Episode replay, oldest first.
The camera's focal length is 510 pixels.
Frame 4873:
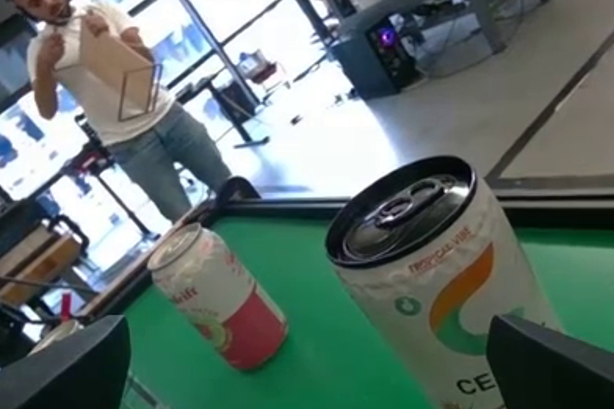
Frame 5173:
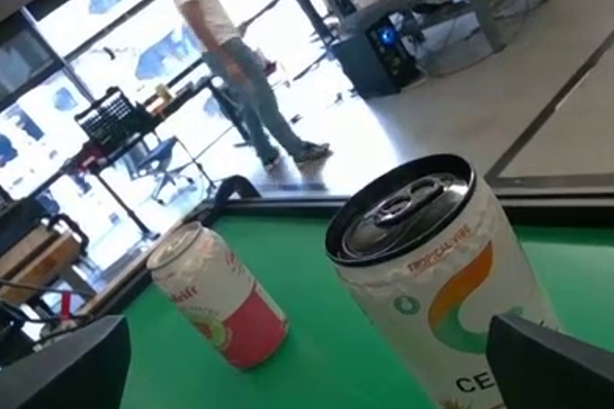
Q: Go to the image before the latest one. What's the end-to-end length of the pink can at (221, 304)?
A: approx. 13.5 centimetres
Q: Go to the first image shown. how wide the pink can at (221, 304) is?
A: approx. 6.3 centimetres
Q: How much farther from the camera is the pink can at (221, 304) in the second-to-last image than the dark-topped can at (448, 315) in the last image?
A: 23.9 centimetres
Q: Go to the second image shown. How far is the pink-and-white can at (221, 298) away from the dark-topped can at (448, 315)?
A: approx. 25.8 centimetres
